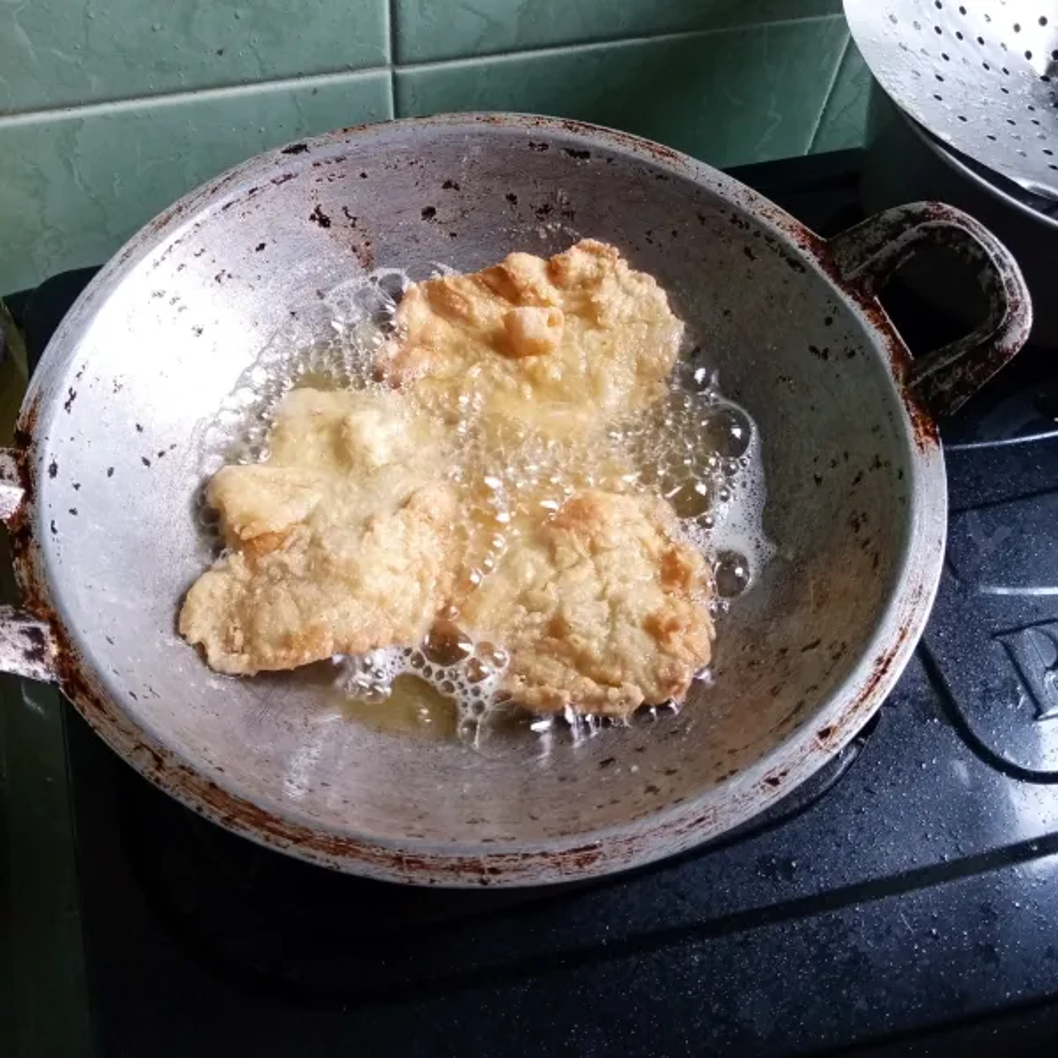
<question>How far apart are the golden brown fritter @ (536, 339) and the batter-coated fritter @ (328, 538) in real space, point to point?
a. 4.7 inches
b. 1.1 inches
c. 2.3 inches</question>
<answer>a. 4.7 inches</answer>
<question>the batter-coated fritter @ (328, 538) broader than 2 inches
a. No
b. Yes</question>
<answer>b. Yes</answer>
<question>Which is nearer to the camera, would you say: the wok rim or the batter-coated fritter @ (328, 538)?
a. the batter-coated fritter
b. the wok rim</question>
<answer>b. the wok rim</answer>
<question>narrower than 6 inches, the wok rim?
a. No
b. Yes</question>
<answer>a. No</answer>
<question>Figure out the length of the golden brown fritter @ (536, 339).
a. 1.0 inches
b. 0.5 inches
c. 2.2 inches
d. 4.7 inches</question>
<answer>d. 4.7 inches</answer>
